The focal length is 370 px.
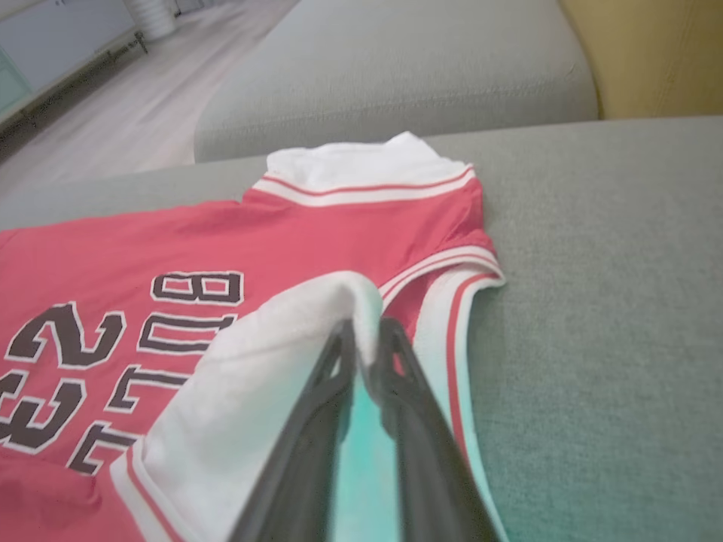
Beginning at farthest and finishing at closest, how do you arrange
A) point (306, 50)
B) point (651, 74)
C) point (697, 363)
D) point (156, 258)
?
point (306, 50)
point (651, 74)
point (156, 258)
point (697, 363)

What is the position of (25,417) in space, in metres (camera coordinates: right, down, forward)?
(-0.184, 0.080, 0.191)

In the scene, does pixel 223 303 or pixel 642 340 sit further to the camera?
pixel 223 303

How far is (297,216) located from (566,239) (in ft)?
0.529

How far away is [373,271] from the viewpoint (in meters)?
0.199

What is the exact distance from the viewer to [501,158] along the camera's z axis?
0.262 meters

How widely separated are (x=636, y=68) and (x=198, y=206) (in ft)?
1.465

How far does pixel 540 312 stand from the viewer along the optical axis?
0.545ft

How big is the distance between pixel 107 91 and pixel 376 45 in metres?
2.422

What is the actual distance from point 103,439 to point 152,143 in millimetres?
1617

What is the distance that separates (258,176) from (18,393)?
0.729 feet

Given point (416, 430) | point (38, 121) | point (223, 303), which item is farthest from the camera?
point (38, 121)

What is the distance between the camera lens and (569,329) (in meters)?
0.157

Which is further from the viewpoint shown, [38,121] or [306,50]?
[38,121]

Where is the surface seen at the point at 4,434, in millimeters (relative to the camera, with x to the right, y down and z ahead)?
(-193, 88, 186)

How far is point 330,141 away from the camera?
498 millimetres

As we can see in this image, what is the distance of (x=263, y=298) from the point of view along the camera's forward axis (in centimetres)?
20.3

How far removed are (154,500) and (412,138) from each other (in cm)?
28.0

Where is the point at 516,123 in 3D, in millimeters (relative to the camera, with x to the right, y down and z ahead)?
(180, -172, 443)

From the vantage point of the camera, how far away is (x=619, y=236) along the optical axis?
0.616 feet

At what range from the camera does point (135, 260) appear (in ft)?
0.865

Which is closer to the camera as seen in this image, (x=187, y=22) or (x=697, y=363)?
(x=697, y=363)

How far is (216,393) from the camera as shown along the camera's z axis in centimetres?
12.6
